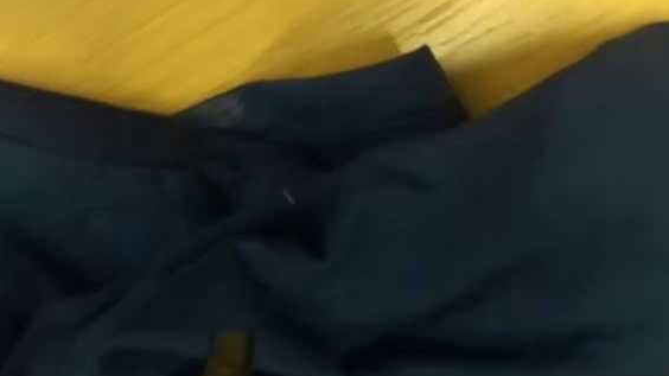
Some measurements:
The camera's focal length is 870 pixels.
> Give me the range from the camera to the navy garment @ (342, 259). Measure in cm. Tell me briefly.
It's 21.0 cm away.
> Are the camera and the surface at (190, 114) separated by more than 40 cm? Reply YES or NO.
NO
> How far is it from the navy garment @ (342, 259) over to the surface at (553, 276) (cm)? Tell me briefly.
Just about 5.2 cm.
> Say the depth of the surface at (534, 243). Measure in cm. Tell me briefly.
Maybe 21.3 cm.
